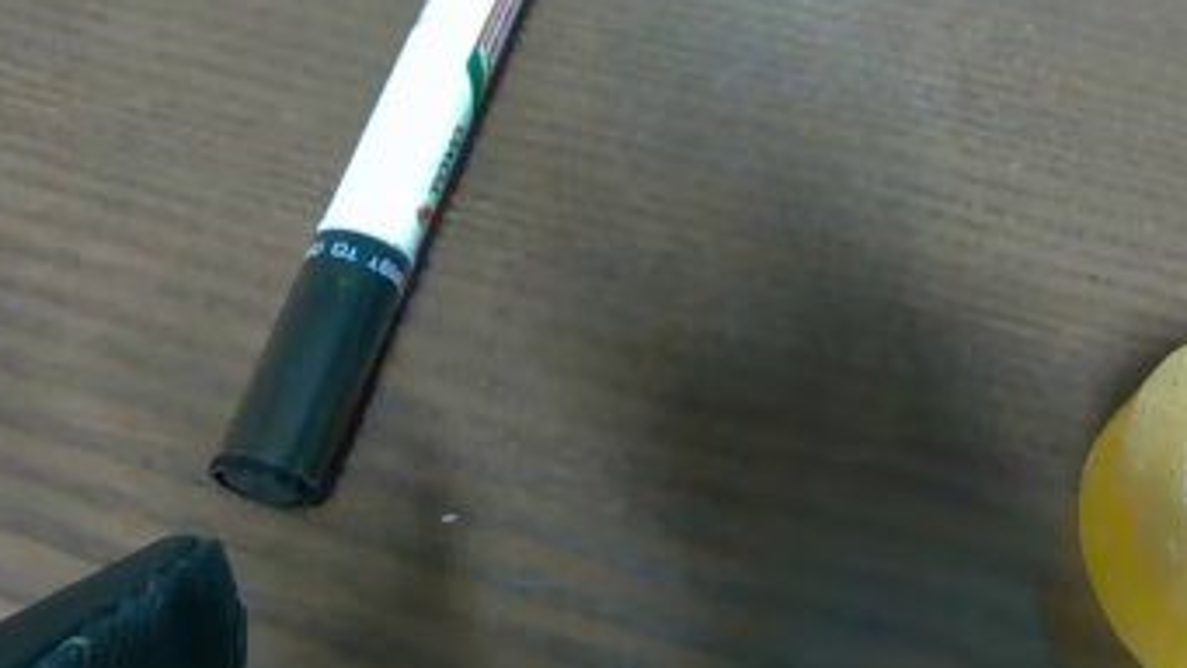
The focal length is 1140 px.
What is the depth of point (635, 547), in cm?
16.3
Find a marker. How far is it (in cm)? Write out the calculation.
Location: (409, 151)
Endpoints: (360, 139), (455, 182)
Apparent size = √((455 − 360)² + (182 − 139)²) = 104 px
True size ≈ 1.6 cm
Depth = focal length × true size / apparent size = 1140 × 1.6 / 104 = 17.5 cm
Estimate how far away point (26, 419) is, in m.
0.164
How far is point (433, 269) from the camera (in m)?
0.184
